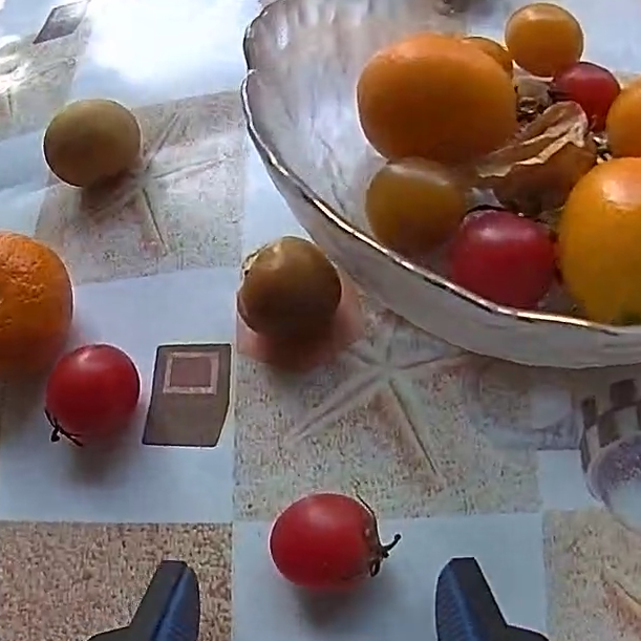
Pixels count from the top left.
Of the small red tomato located at (327, 545) and the mandarin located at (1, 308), the narrower object in reality is the small red tomato.
Relative to the mandarin, the small red tomato located at (327, 545) is on the right in the image.
The answer for where the mandarin is vertically in the image relative to the small red tomato located at (327, 545) is up.
